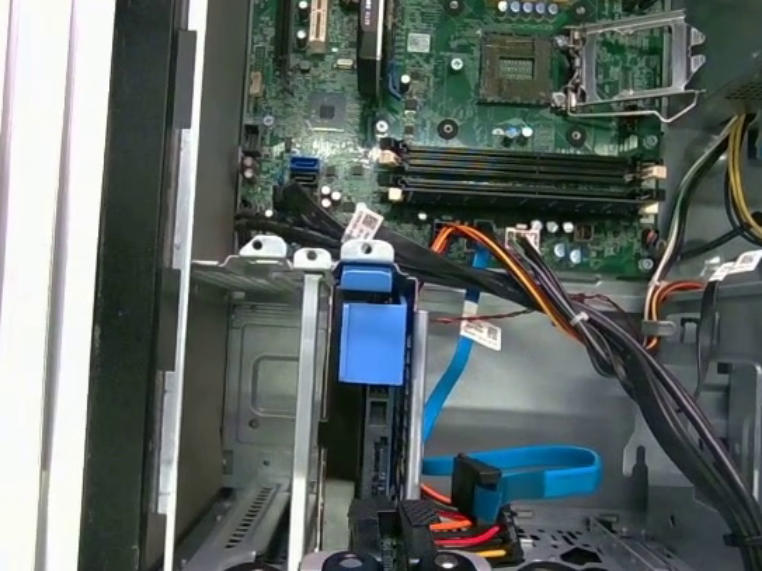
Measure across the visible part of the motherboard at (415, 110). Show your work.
True size: about 24.7 cm
Edges: (245, 102), (663, 124)
Size in pixels = sqrt((663 - 245)^2 + (124 - 102)^2) = 419 px
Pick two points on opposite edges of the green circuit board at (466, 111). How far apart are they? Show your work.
True size: about 24.5 cm
Edges: (245, 95), (659, 126)
Size in pixels = sqrt((659 - 245)^2 + (126 - 95)^2) = 415 px
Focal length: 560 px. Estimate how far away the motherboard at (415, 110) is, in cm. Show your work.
Distance = focal length * true size / size in pixels = 560 * 24.7 / 419 = 33.0 cm
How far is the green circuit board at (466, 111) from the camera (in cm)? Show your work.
Distance = focal length * true size / size in pixels = 560 * 24.5 / 415 = 33.1 cm
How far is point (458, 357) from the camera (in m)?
0.273
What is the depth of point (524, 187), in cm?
31.3
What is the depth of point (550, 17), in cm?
32.8
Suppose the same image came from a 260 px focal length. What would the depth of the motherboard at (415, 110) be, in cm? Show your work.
Distance = focal length * true size / size in pixels = 260 * 24.7 / 419 = 15.3 cm
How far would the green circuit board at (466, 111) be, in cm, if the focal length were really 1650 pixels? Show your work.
Distance = focal length * true size / size in pixels = 1650 * 24.5 / 415 = 97.4 cm
